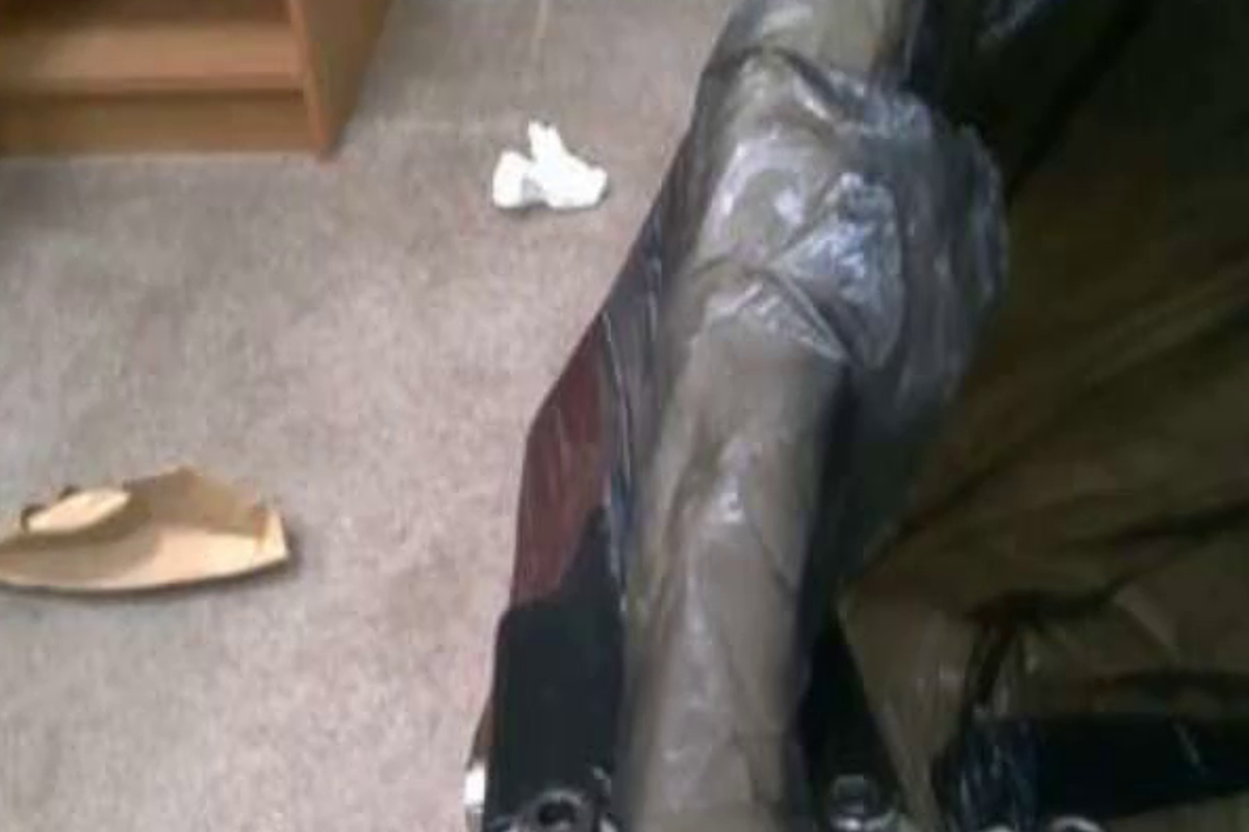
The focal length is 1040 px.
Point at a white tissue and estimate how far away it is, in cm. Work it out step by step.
Location: (563, 182)
Edge pixels: (498, 166), (592, 166)
Apparent size = 592 - 498 = 94 px
Real size ≈ 9.1 cm
Depth = focal length * real size / apparent size = 1040 * 9.1 / 94 = 100.7 cm
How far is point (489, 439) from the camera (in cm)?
81.3
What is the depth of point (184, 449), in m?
0.839
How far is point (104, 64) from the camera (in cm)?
105.1
